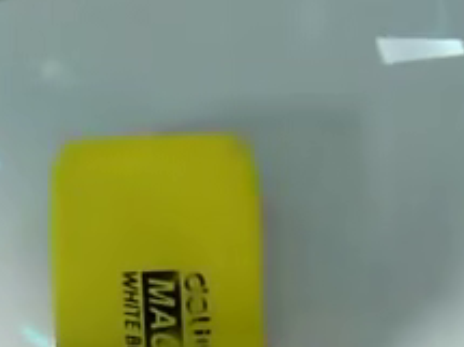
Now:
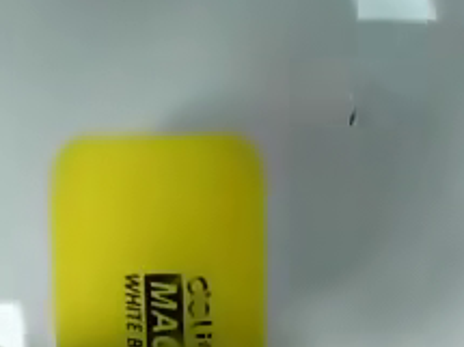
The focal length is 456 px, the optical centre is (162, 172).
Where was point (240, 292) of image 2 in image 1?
moved
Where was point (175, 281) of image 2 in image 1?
moved
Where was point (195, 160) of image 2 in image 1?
moved
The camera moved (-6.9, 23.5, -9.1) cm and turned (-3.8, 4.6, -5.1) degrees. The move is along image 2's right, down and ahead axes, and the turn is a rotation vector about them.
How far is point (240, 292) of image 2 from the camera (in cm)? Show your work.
Same point in image 1: it moved, so can't triangulate
Depth ~ 9.2 cm
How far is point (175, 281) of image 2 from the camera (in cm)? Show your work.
Same point in image 1: it moved, so can't triangulate
Depth ~ 9.2 cm
